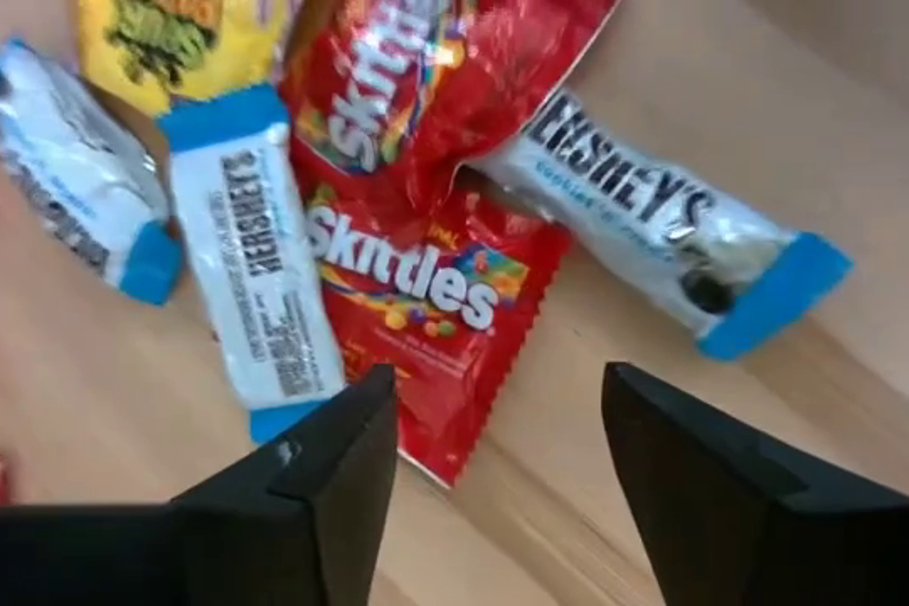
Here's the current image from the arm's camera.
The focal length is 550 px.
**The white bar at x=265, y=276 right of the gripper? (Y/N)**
N.

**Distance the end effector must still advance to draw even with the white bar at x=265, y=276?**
Approx. 1.4 inches.

